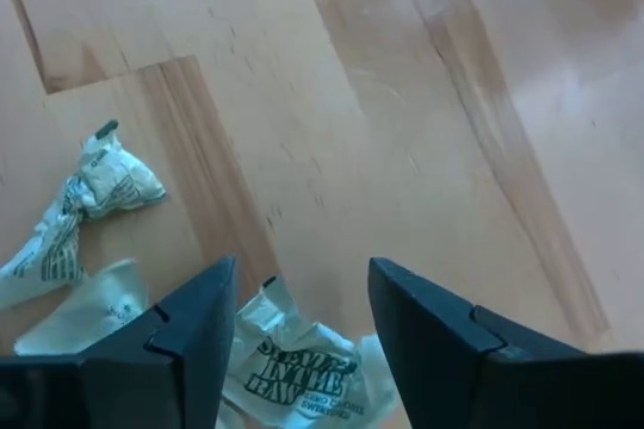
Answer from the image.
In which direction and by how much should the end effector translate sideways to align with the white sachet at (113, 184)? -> Left 0.050 metres.
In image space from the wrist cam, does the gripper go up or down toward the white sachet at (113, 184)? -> Up.
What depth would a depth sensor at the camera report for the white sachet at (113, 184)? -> 0.096 metres.
